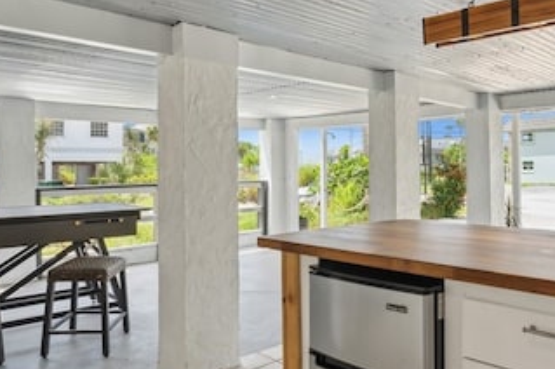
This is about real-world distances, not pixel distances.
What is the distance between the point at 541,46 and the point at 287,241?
11.0ft

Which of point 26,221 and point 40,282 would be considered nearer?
point 26,221

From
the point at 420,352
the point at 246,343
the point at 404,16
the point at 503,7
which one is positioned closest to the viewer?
the point at 420,352

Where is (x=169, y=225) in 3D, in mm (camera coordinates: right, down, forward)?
(-702, 268, 3416)

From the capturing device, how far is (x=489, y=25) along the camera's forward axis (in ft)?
6.46

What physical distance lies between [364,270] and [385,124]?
3462 mm

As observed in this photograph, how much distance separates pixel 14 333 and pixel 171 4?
10.3ft

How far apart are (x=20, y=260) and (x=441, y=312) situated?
3612 mm

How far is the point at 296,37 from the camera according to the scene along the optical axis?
3.83 metres

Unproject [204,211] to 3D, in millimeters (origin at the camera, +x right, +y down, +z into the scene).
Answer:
(-476, 177, 3425)

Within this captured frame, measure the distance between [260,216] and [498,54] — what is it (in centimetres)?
570

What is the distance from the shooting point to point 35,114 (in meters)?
6.47

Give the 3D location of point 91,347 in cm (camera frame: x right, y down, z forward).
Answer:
(-141, 124, 401)

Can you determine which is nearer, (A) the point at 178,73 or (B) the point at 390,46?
(A) the point at 178,73

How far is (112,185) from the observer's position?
6.97 meters

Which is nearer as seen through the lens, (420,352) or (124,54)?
(420,352)

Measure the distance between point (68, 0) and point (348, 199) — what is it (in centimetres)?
675

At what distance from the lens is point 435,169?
791cm

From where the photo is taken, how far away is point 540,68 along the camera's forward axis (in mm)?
5005

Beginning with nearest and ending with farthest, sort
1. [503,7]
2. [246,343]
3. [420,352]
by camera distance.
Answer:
[420,352] < [503,7] < [246,343]

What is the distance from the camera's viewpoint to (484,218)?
671 centimetres

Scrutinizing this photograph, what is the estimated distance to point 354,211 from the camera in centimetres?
914

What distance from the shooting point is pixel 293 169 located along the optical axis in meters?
9.26
